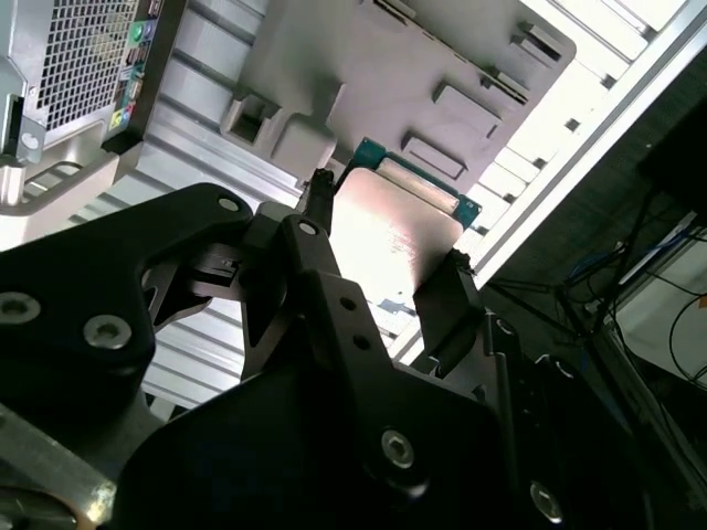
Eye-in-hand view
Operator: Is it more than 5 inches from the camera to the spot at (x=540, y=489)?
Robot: Nope.
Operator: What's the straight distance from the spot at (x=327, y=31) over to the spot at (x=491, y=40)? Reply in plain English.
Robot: The distance separating the spot at (x=327, y=31) and the spot at (x=491, y=40) is roughly 4.9 inches.
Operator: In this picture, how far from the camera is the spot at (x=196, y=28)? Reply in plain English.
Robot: The depth of the spot at (x=196, y=28) is 13.4 inches.
